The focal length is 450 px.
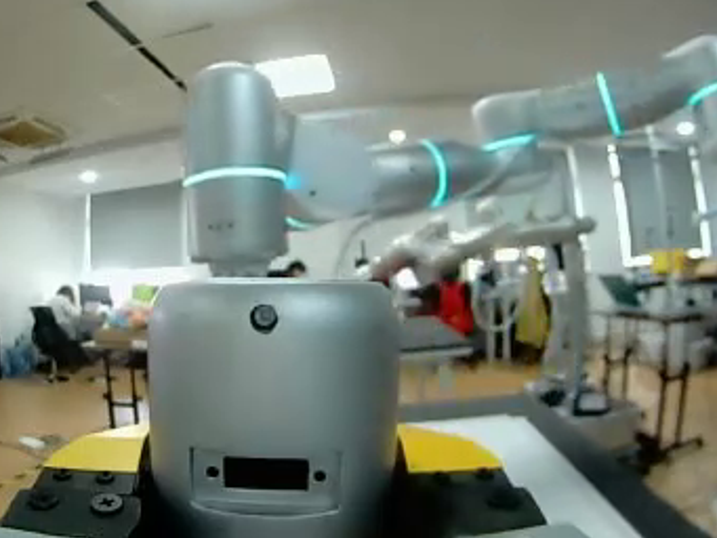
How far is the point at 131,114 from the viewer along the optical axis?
344.1 centimetres

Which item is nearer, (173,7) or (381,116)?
(173,7)

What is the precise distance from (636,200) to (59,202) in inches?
288.43

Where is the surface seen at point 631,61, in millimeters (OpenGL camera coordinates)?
(2541, 1741, -3128)

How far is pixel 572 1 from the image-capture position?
2320mm

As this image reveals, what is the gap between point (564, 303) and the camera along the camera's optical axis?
228.2cm

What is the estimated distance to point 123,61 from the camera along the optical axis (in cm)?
256.0

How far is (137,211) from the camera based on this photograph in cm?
495.3

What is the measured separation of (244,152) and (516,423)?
57.5 cm

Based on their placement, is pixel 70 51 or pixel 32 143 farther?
pixel 32 143

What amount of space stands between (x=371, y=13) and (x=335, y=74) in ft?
2.813

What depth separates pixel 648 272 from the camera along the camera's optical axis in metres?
4.386

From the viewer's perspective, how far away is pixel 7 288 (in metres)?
4.051

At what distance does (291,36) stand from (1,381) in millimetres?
4515

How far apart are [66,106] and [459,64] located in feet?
10.884

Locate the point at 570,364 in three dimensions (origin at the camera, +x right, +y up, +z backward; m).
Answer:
(1.176, -0.528, -2.212)

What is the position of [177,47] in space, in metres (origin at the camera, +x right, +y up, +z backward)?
(-1.171, 1.493, -2.538)

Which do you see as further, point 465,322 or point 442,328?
point 465,322

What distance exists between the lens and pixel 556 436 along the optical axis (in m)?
0.579

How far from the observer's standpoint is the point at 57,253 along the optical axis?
4854mm

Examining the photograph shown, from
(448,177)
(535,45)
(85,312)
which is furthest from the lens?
(85,312)

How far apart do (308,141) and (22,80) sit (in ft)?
10.910

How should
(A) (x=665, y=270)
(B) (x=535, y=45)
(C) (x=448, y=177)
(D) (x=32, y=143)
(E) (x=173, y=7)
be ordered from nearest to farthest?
(C) (x=448, y=177)
(E) (x=173, y=7)
(B) (x=535, y=45)
(D) (x=32, y=143)
(A) (x=665, y=270)
